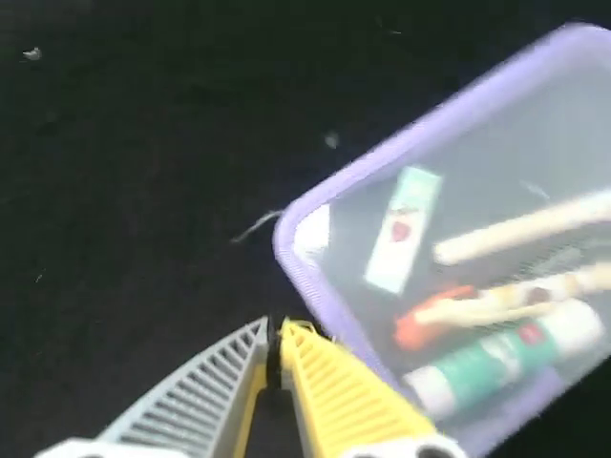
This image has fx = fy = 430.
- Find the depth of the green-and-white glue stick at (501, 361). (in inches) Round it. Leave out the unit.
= 7
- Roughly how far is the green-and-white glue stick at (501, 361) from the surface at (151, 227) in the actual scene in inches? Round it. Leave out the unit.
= 7
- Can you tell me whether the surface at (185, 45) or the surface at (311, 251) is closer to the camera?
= surface at (311, 251)
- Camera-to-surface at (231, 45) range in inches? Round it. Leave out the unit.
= 9
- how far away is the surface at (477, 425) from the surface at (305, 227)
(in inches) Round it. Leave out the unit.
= 4
